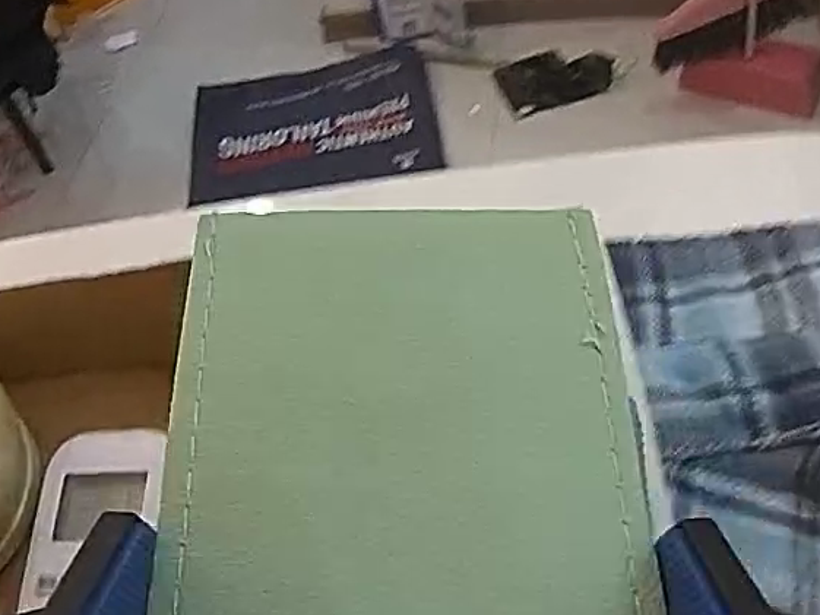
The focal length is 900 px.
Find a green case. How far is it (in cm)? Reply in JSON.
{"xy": [405, 589], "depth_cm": 11.3}
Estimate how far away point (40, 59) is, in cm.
141.3
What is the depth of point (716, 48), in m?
1.367
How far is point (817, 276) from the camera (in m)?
0.236
